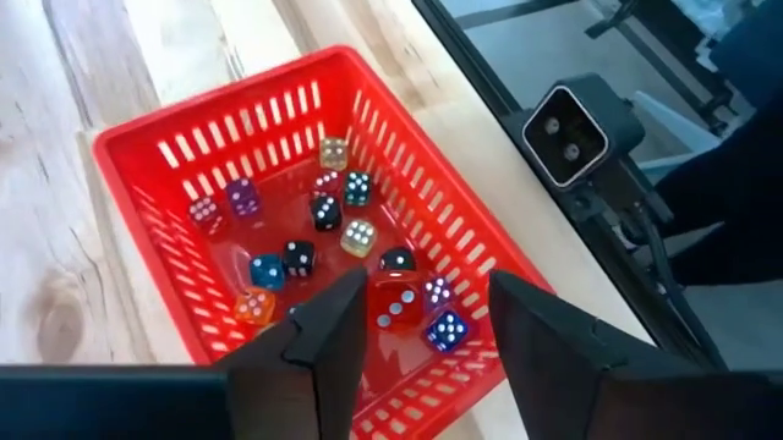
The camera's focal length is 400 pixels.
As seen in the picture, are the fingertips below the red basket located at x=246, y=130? Yes.
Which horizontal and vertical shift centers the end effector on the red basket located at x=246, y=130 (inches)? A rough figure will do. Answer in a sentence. 3 inches to the left and 1 inch up should do it.
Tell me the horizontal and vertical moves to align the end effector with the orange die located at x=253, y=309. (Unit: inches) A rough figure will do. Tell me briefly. About 3 inches to the left and 1 inch down.
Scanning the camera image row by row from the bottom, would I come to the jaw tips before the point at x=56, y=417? No.
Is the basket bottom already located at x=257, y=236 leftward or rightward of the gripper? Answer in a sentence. For the basket bottom already located at x=257, y=236, it's left.
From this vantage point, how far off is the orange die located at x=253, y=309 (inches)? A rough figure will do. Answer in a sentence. Its depth is about 7 inches.
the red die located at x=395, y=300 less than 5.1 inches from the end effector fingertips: Yes.
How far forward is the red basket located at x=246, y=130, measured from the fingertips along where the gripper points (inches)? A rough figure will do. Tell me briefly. About 3 inches along the axis.
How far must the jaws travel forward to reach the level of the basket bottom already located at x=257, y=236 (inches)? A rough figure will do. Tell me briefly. Still 3 inches.
